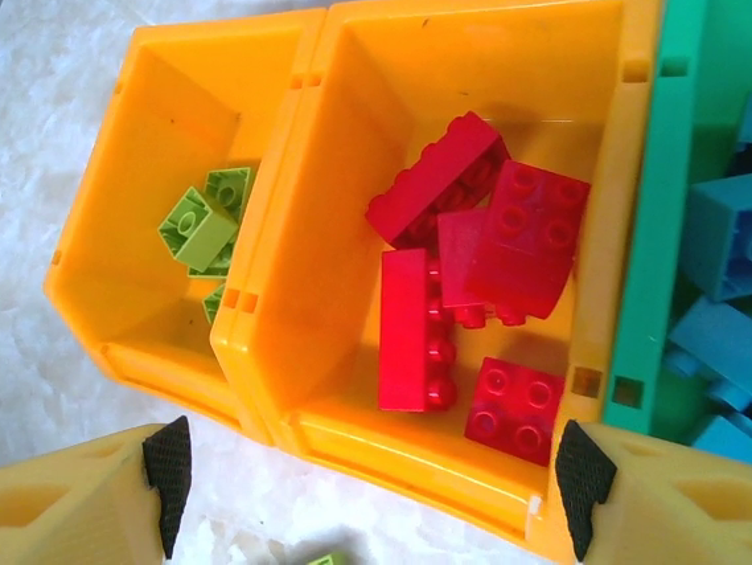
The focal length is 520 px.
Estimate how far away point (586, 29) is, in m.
0.170
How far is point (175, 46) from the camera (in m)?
0.255
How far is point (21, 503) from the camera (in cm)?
7.1
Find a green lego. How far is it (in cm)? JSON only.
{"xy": [197, 228], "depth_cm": 26.0}
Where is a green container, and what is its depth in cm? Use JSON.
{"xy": [726, 45], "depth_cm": 15.8}
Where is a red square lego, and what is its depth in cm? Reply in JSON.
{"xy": [517, 398], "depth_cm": 19.0}
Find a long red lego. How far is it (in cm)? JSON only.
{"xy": [455, 171], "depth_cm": 21.4}
